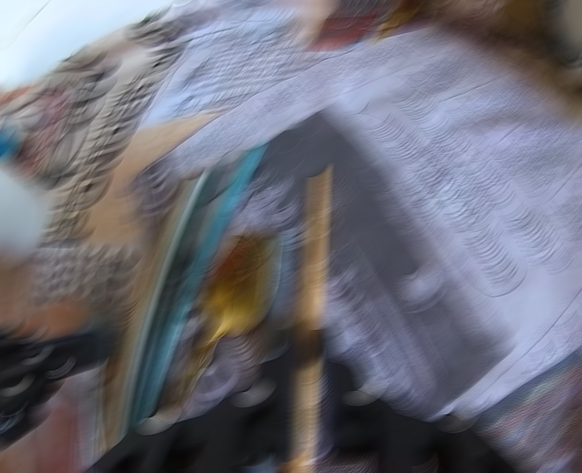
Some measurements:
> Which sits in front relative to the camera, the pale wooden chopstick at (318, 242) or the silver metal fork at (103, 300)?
the pale wooden chopstick
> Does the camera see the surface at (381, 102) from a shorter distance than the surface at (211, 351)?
no
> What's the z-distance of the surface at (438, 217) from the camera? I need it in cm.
13.4cm
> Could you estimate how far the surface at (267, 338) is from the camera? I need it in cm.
13.0cm
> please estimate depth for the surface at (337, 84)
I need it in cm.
19.1cm
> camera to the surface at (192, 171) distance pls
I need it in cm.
18.7cm
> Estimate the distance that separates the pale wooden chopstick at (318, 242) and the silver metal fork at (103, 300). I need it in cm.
14.1cm
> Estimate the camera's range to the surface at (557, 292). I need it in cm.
10.2cm
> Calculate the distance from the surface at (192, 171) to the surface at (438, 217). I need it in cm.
15.0cm
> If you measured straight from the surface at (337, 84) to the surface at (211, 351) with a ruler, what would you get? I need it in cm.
18.6cm
